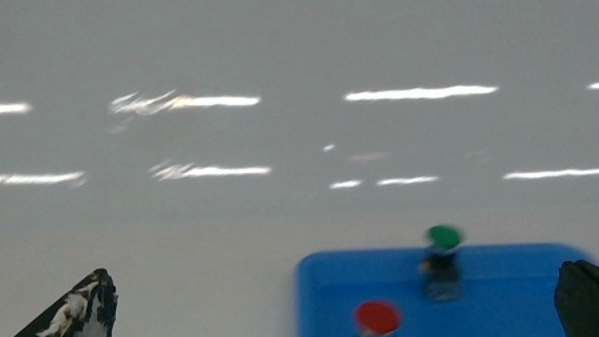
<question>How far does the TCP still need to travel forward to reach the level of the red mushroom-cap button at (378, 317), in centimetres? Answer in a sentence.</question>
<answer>Moving straight along its axis, the tool tip reaches the level of the red mushroom-cap button at (378, 317) after 23.0 cm.</answer>
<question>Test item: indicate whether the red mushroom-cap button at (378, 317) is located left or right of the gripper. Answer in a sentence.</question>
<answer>The red mushroom-cap button at (378, 317) lies to the gripper's right.</answer>
